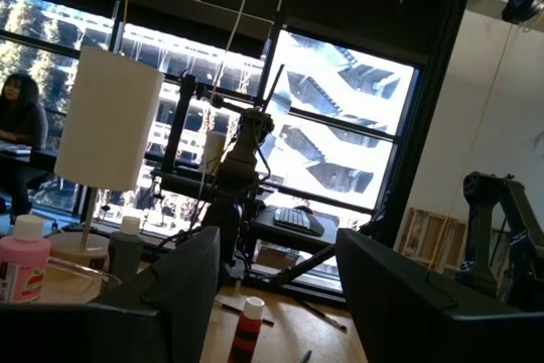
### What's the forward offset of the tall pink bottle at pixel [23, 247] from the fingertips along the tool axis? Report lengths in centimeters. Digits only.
20.7

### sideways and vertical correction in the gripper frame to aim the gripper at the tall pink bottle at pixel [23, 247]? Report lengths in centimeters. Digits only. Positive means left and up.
[25.1, -12.7]

